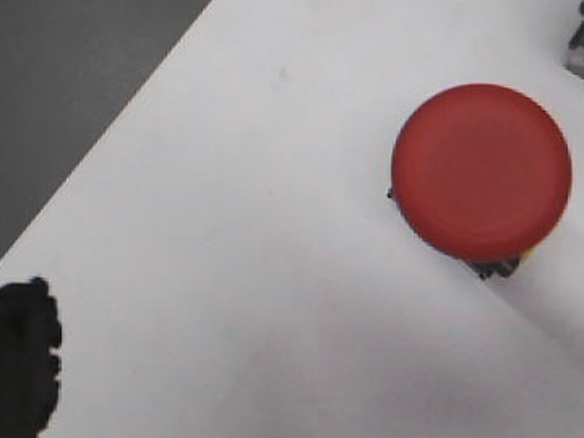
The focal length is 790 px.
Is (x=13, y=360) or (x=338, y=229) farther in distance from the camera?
(x=338, y=229)

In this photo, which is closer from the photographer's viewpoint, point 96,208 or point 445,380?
point 445,380

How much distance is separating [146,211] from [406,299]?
0.282 feet

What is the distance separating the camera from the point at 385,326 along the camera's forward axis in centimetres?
23.9

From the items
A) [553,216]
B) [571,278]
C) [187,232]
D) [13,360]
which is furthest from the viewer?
[187,232]

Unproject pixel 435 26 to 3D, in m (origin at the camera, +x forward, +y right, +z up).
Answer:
(0.247, 0.046, 0.061)

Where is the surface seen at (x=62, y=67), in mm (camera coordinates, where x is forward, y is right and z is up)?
(1093, -311, 207)

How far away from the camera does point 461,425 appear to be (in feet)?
0.763

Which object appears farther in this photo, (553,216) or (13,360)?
(553,216)

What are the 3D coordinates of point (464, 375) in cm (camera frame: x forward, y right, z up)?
(23.4, 5.0, -4.5)

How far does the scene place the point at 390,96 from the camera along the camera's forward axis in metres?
0.247

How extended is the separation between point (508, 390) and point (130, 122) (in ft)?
0.470

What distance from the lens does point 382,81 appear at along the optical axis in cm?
24.8

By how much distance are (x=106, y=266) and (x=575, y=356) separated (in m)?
0.144

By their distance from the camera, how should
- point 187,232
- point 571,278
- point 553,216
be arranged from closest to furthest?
point 553,216, point 571,278, point 187,232

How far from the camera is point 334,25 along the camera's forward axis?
0.829 ft

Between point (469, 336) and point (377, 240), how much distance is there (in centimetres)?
3.9

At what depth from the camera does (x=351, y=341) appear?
0.789ft

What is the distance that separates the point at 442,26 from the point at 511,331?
0.316ft

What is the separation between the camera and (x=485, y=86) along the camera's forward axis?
169 mm

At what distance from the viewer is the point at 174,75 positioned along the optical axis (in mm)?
260

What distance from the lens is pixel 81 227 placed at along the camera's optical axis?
0.259 m
